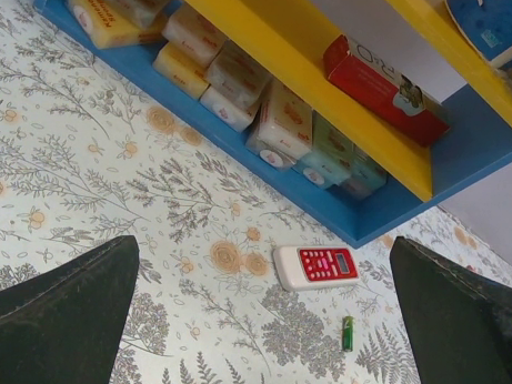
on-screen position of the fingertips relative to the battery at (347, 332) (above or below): above
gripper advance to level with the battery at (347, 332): 129 mm
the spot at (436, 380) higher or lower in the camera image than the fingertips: lower
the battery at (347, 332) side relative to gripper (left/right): right
